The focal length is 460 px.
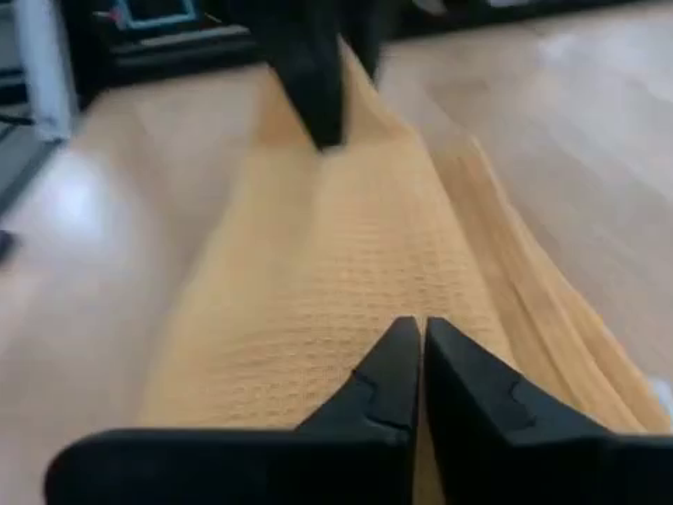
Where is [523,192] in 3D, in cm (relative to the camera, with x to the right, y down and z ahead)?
(9.4, -3.0, 22.1)

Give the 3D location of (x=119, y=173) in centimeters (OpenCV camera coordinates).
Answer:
(-13.8, -5.1, 30.5)

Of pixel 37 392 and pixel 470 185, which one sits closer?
pixel 37 392

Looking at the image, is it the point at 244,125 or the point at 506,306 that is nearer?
the point at 506,306

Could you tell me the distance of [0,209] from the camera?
0.950ft

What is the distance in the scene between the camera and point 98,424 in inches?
6.20

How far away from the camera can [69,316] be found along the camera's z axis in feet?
0.666

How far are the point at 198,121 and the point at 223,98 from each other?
1.71 inches

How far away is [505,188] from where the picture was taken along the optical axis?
0.745 ft

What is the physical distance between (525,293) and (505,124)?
0.540 feet

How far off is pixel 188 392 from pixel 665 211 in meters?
0.212

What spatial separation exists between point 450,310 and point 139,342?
12.2 centimetres

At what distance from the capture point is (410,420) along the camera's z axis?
60mm

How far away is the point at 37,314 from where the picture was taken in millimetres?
208

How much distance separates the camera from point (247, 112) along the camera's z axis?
356 millimetres

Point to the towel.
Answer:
(338, 267)

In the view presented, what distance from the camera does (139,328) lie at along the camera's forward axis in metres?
0.190

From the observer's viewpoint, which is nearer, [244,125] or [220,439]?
[220,439]
